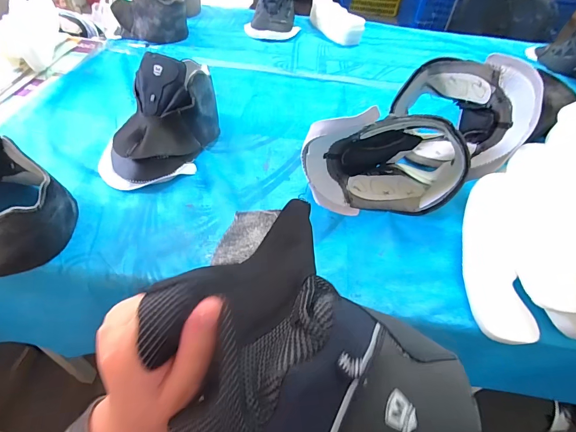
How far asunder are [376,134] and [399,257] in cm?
21.6

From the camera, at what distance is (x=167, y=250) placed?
53.7cm

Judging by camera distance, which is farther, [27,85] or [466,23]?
[466,23]

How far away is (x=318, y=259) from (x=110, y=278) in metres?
0.325

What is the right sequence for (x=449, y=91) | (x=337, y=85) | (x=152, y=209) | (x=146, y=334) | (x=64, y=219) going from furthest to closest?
(x=337, y=85) → (x=449, y=91) → (x=152, y=209) → (x=64, y=219) → (x=146, y=334)

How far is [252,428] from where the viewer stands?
163mm

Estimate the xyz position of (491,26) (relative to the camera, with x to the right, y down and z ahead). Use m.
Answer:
(1.003, -0.937, 1.751)

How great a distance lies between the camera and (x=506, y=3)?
166.0 centimetres

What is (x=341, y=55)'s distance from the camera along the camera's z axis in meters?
1.101

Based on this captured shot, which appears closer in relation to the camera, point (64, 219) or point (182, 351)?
point (182, 351)

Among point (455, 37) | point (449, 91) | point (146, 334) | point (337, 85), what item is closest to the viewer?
point (146, 334)

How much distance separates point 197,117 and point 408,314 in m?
0.522

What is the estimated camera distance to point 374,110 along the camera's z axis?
0.532 metres

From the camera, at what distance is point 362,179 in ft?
2.149

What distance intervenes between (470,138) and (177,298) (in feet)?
2.232

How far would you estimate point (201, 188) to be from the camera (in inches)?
25.11

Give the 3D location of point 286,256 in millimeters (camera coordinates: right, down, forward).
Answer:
(-1, 30, 247)

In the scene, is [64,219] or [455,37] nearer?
[64,219]

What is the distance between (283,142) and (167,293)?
63.4cm

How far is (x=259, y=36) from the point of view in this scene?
116.0cm

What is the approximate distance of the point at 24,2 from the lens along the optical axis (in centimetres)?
95.6

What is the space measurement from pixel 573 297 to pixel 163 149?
0.696 meters

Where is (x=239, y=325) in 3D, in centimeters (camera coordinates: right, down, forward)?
(-3.1, 7.0, 21.3)
